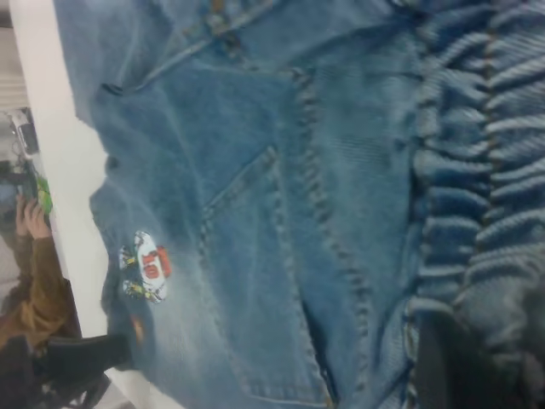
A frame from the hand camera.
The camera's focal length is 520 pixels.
pixel of the waistband ... (484, 171)
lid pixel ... not found
